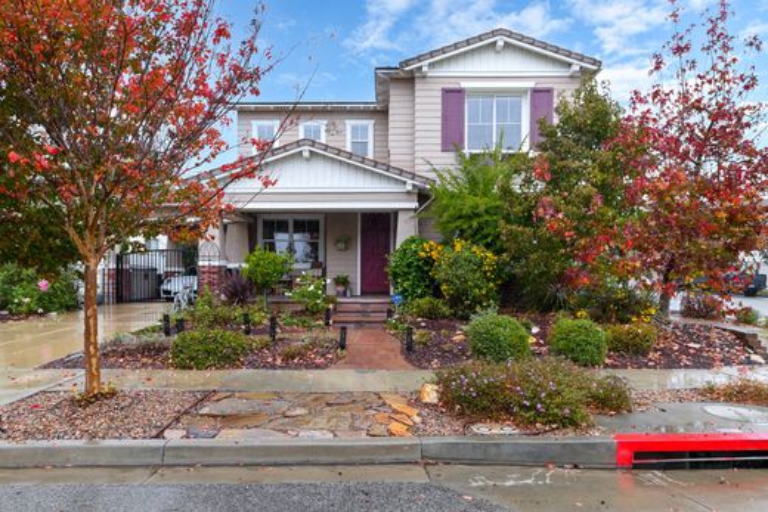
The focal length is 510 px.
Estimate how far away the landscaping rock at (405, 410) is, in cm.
563.7
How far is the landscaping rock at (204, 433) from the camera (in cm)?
487.9
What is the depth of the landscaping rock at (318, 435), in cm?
488.3
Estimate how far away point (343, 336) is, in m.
8.52
